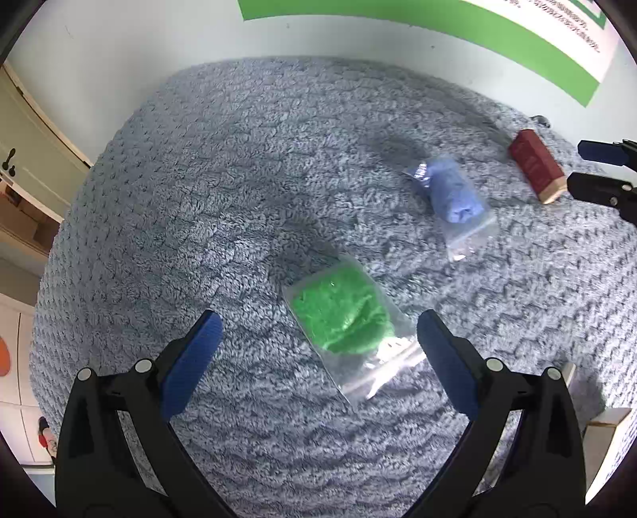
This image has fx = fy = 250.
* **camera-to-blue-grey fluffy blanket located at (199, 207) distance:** 19 cm
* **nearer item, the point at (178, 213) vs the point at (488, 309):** The point at (488, 309)
